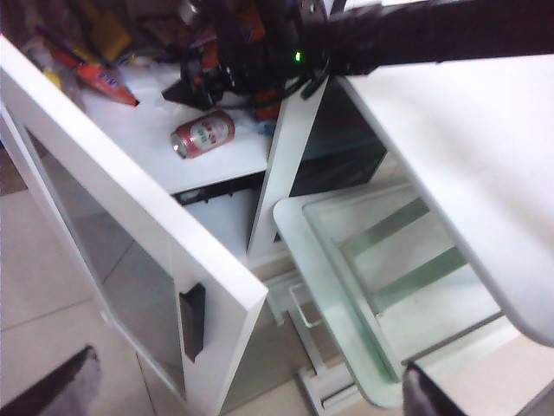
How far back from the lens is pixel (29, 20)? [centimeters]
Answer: around 70.2 centimetres
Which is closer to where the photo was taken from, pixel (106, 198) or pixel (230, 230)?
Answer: pixel (106, 198)
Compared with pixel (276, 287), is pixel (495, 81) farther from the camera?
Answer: no
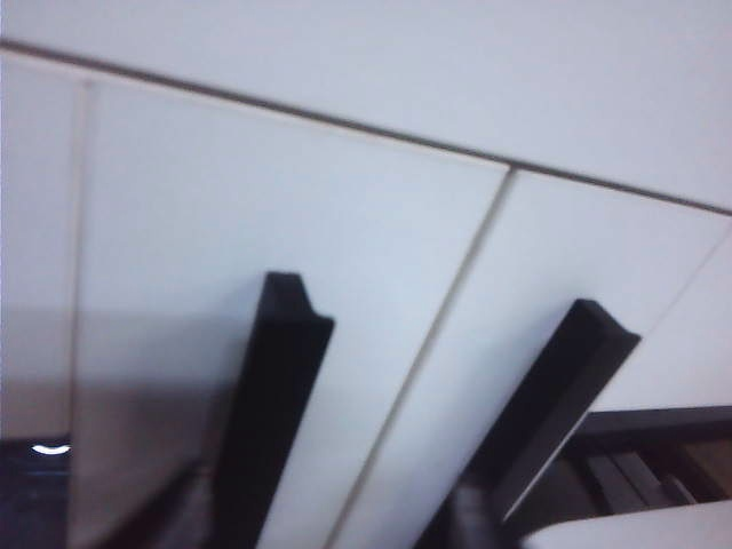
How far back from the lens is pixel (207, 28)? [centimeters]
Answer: around 6.5 centimetres
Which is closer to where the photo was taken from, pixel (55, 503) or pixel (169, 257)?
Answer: pixel (169, 257)
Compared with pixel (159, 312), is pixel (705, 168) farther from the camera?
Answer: yes
